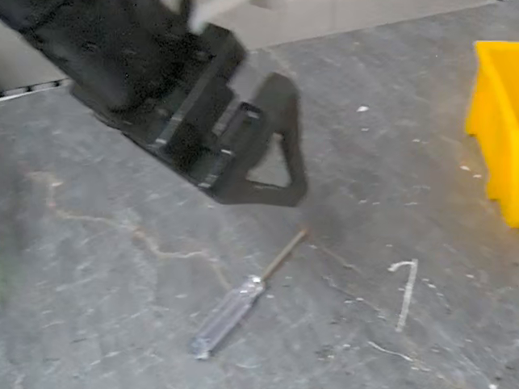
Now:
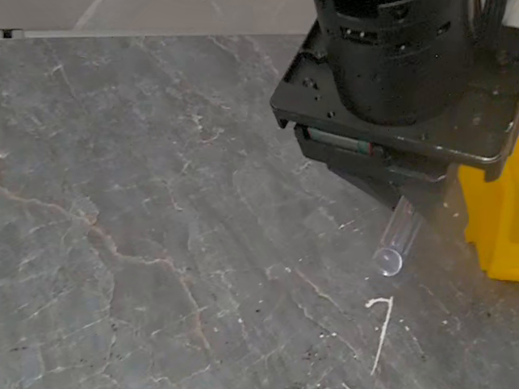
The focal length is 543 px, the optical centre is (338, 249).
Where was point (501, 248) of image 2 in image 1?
[516, 195]
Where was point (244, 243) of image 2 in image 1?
[270, 228]
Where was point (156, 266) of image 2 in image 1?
[192, 258]
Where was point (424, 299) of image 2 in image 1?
[448, 257]
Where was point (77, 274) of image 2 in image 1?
[125, 273]
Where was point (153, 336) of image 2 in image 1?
[193, 317]
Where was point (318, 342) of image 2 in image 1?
[345, 307]
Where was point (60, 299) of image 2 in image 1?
[111, 296]
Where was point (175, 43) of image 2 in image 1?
hidden
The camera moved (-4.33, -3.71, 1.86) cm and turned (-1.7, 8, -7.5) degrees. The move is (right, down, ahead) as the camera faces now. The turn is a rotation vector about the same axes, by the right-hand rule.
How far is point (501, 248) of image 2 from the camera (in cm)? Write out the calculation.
Match in image 1: (516, 195)
Lens distortion: small
Corrected for the turn = (516, 195) rotated by (1.7, -8, 7.5) degrees = (442, 199)
Shift in x = 442 - 501 = -59 px
Pixels from centre = 442 - 338 = 104 px
Depth = (focal length · move right - pixels from centre · move ahead) / shift = (543 · (-4.33) - 104 · 1.86) / (-59) = (-2351.19 - 193.44) / (-59) = -2544.63 / (-59) = 43.1 cm
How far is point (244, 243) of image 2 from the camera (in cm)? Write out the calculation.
Match in image 1: (270, 228)
Lens distortion: small
Corrected for the turn = (270, 228) rotated by (1.7, -8, 7.5) degrees = (196, 197)
Shift in x = 196 - 244 = -48 px
Pixels from centre = 196 - 338 = -142 px
Depth = (focal length · move right - pixels from centre · move ahead) / shift = (543 · (-4.33) - (-142) · 1.86) / (-48) = (-2351.19 - (-264.12)) / (-48) = -2087.07 / (-48) = 43.5 cm
